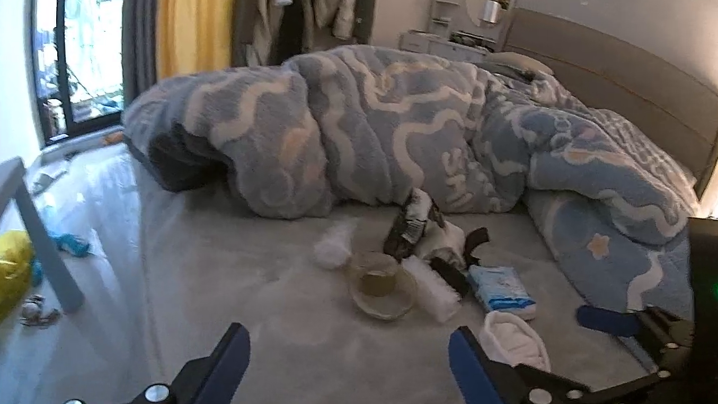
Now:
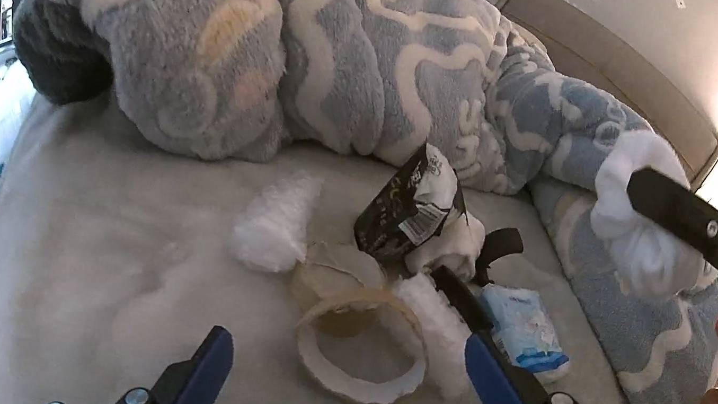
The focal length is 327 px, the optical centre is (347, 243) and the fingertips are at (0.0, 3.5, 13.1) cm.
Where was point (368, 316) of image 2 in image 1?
[389, 282]
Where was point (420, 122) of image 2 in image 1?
[415, 174]
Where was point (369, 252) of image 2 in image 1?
[390, 254]
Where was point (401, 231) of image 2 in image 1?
[404, 238]
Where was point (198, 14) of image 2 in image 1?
[276, 140]
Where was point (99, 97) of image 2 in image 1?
[206, 187]
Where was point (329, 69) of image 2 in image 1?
[351, 155]
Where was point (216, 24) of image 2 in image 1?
[286, 144]
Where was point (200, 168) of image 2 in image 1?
[285, 223]
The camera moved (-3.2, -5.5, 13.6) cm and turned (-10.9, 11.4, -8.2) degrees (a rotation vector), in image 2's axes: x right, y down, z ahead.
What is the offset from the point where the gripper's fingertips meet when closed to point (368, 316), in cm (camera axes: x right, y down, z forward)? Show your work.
In image 1: (389, 282)
Lens distortion: small
Corrected for the turn = (389, 282) rotated by (10.9, -11.4, 8.2) degrees = (322, 220)
Parallax in y = 220 − 316 = -96 px
Pixels from centre = 220 − 243 = -23 px
Depth = (focal length × move down − pixels from centre × move ahead) / parallax = (327 × (-5.5) − (-23) × 13.6) / (-96) = (-1798.5 − (-312.8)) / (-96) = -1485.7 / (-96) = 15.5 cm
Right of the camera = (x − centre x) × depth / focal length = (368 − 347) × 15.5 / 327 = 1.0 cm
Down from the camera = (y − centre y) × depth / focal length = (316 − 243) × 15.5 / 327 = 3.5 cm
Offset = (right, down, depth) − fingertips = (1.0, 3.5, 15.5) − (0.0, 3.5, 13.1) = (1.0, 0.0, 2.4) cm
Between the fingers? no
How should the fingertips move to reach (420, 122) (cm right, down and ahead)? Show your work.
In image 1: (415, 174)
Lens distortion: small
Corrected for the turn = (415, 174) rotated by (10.9, -11.4, 8.2) degrees = (365, 114)
Parallax in x = 365 − 420 = -55 px
Pixels from centre = 365 − 347 = 18 px
Depth = (focal length × move right − pixels from centre × move ahead) / parallax = (327 × (-3.2) − 18 × 13.6) / (-55) = (-1046.4 − 244.8) / (-55) = -1291.2 / (-55) = 23.5 cm
Right of the camera ≈ 5.7 cm
Down from the camera ≈ -9.4 cm
Offset = (right, down, depth) − fingertips = (5.7, -9.4, 23.5) − (0.0, 3.5, 13.1) = (5.7, -12.9, 10.4) cm
Between the fingers? no
